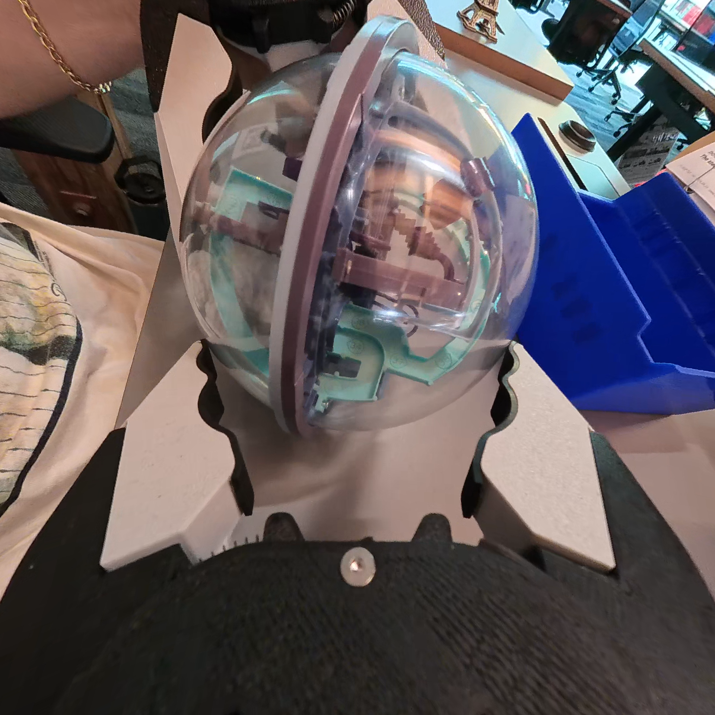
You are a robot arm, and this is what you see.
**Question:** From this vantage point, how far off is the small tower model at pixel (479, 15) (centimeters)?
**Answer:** 64.7 cm

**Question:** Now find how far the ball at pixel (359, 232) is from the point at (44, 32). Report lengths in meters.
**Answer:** 0.309 m

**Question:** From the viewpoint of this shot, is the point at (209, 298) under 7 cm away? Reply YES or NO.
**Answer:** NO

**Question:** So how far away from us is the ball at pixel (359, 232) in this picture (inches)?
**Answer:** 3.1 in

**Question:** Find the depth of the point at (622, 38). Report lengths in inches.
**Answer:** 143.5 in

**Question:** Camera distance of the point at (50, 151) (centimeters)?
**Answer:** 28.2 cm

